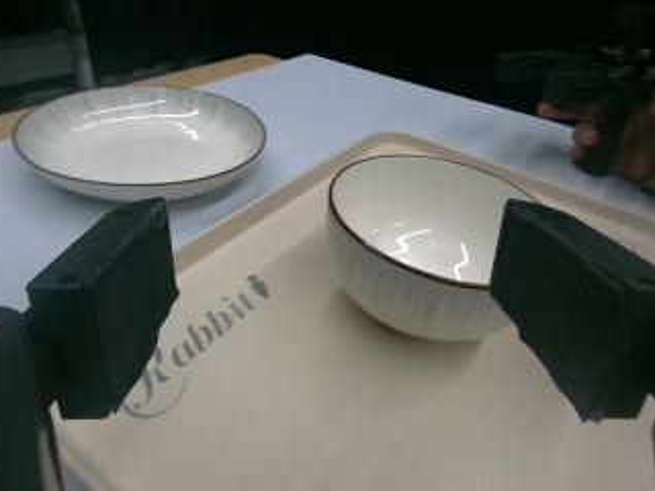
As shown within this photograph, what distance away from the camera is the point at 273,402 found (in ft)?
0.642

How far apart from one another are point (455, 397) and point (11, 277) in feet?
0.786

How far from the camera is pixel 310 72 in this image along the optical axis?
60.6cm

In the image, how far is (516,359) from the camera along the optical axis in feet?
0.775

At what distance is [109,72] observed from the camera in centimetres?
225.8

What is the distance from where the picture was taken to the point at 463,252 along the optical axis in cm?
26.3

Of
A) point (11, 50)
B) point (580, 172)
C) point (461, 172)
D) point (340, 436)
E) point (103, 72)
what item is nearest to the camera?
point (340, 436)

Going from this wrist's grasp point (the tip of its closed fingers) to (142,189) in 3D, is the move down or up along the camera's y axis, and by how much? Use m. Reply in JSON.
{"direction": "up", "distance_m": 0.030}

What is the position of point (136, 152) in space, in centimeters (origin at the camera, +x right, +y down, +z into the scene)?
(-15.9, -7.7, 35.9)

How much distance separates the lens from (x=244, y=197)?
0.331 metres

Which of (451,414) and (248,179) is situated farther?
(248,179)

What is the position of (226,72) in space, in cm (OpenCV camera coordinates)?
(-14.2, -24.1, 61.1)

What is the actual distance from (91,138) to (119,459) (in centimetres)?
28.1

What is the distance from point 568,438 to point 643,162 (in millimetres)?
339

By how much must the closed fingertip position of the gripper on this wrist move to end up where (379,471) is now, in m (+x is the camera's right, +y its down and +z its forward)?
(0.021, 0.095, 0.070)

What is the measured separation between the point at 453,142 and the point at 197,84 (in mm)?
325

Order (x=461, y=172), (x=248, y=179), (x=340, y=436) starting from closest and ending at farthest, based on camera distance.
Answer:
(x=340, y=436) < (x=461, y=172) < (x=248, y=179)

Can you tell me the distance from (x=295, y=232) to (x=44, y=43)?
166.4 cm

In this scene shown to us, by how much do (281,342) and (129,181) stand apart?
0.612ft

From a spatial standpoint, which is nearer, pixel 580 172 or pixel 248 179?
pixel 248 179

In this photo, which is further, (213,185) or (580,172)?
(580,172)

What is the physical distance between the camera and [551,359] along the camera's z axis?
0.090 m

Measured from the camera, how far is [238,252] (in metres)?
0.274

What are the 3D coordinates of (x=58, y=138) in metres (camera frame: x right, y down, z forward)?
(-0.211, -0.084, 0.336)

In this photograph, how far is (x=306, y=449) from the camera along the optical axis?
0.594ft

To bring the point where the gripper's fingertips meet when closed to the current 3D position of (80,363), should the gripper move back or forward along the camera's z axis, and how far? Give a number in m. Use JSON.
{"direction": "back", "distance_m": 0.037}

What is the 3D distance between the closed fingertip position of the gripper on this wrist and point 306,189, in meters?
0.240
